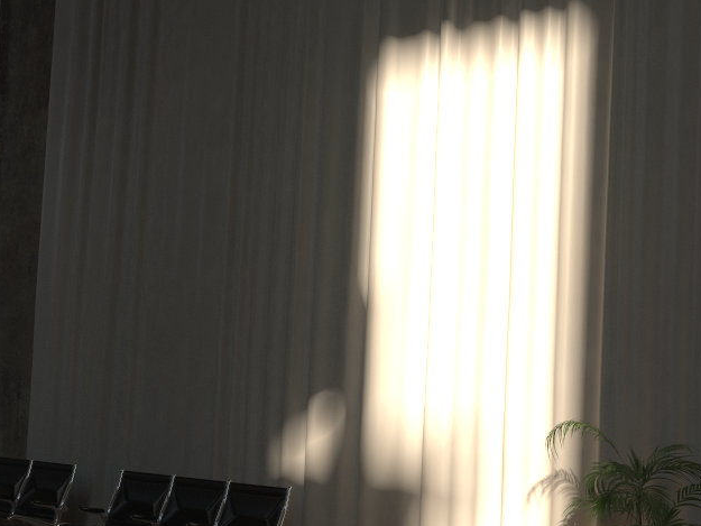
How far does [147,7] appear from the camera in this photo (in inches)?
388

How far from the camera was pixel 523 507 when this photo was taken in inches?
274

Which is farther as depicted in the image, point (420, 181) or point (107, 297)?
point (107, 297)

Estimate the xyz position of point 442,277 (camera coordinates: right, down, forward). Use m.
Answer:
(0.71, 0.12, 7.60)

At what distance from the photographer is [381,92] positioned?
321 inches

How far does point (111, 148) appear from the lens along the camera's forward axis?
1001cm

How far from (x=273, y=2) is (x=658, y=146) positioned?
3.81 m

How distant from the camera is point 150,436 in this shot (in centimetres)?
911

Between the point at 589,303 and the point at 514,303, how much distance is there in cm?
55

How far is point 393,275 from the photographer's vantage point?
7.90 metres

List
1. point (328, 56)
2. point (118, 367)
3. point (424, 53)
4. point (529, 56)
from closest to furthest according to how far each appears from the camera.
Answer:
point (529, 56)
point (424, 53)
point (328, 56)
point (118, 367)

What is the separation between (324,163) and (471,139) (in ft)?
4.43

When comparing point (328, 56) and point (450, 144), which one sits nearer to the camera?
point (450, 144)

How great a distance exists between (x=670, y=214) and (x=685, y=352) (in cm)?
94

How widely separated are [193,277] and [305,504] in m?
2.42

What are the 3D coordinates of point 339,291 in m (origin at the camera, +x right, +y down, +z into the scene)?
(-0.09, 0.24, 8.16)

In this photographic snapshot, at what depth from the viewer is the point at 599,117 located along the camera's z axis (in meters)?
7.14

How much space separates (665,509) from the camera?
5850mm

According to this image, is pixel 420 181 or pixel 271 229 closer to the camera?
pixel 420 181

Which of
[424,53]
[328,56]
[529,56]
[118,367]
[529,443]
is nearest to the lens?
[529,443]

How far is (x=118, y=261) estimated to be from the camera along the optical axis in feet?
31.8

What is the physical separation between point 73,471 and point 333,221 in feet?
10.5

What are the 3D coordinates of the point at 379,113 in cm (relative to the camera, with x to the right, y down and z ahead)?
(23, -119, 812)
